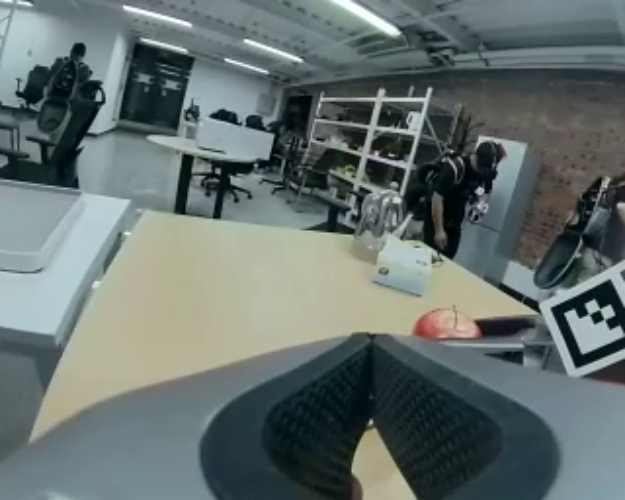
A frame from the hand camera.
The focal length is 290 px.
Give a pixel on the apple, and its distance along the optical axis in feet.
(442, 325), 1.0 feet
